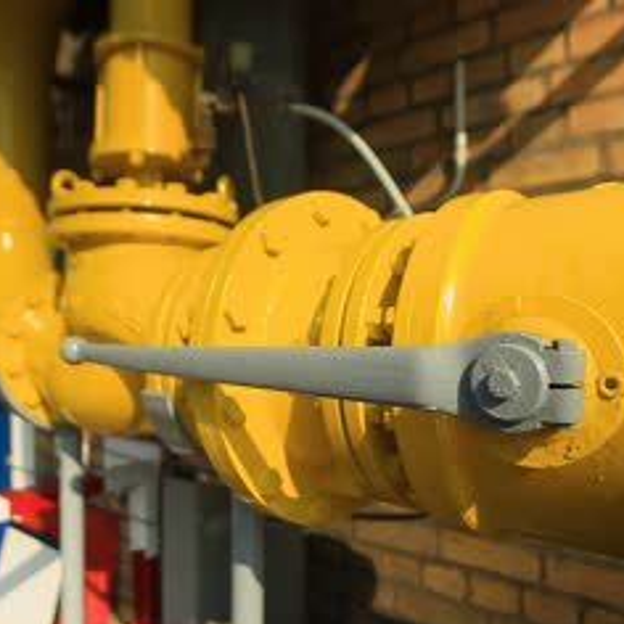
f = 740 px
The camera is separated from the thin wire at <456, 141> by 4.8 ft.
